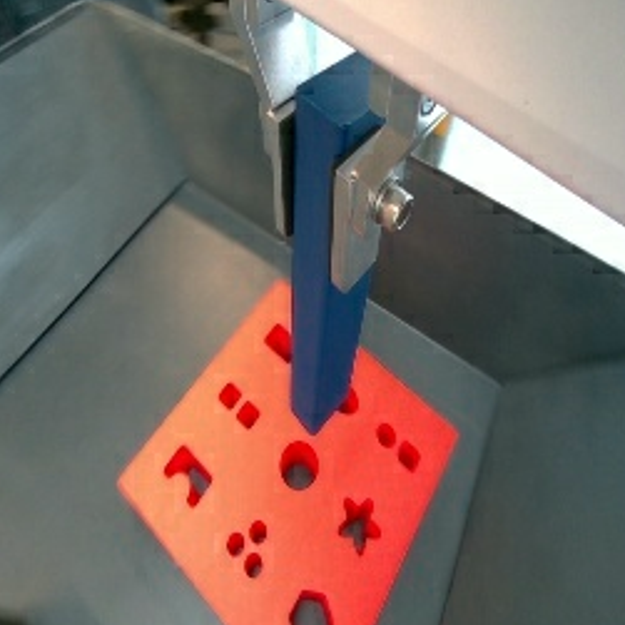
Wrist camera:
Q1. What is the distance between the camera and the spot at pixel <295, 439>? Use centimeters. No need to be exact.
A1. 37 centimeters.

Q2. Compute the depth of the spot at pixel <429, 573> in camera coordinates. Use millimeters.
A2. 373 millimeters.

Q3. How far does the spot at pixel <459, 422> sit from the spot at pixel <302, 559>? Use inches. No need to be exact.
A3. 9 inches.

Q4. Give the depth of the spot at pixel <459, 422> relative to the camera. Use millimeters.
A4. 442 millimeters.

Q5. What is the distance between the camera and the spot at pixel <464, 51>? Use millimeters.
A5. 67 millimeters.

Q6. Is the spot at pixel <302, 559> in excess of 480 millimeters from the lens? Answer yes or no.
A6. No.

